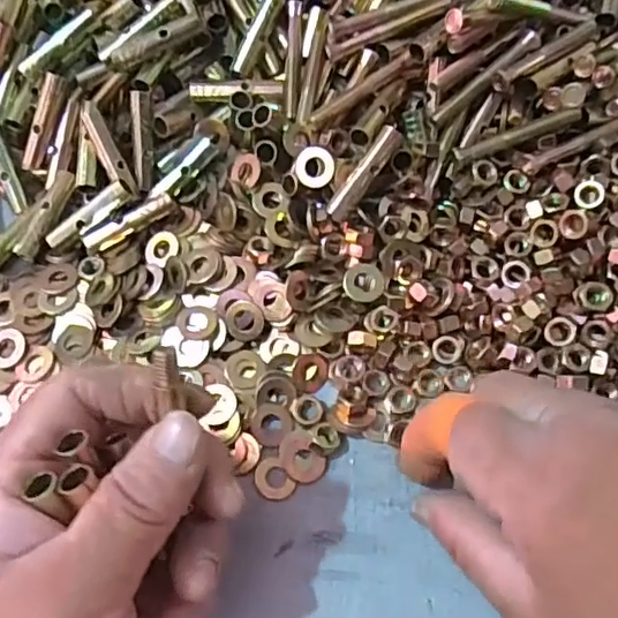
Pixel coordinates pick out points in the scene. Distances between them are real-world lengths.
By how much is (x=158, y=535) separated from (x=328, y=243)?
147 mm

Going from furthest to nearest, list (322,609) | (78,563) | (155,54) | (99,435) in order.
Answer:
(155,54) → (322,609) → (99,435) → (78,563)

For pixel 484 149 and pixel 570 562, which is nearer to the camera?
pixel 570 562

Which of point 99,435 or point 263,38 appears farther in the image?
point 263,38

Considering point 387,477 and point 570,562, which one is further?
point 387,477

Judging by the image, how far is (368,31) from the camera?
0.285m

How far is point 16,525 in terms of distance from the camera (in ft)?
0.573

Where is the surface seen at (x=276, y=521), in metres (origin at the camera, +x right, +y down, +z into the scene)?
(-0.012, 0.081, 0.246)

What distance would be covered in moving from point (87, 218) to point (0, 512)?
5.70 inches

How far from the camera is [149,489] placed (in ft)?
0.581

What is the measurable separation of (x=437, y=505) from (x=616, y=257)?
0.121m

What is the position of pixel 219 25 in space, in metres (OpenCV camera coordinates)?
(-0.042, -0.132, 0.302)

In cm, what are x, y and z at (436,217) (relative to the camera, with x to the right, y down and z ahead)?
(5.6, -4.0, 28.4)

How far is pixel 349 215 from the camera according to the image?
0.269 meters

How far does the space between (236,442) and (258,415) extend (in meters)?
0.014

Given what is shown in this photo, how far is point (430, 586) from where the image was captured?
0.765 ft

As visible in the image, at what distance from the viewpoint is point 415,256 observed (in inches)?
10.67

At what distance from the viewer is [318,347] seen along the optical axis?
27.0 centimetres

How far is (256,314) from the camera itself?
10.49 inches

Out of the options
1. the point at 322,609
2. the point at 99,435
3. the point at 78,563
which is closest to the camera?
the point at 78,563

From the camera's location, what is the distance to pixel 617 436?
0.184m

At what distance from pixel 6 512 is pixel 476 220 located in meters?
0.210

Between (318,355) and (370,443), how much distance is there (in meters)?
0.041
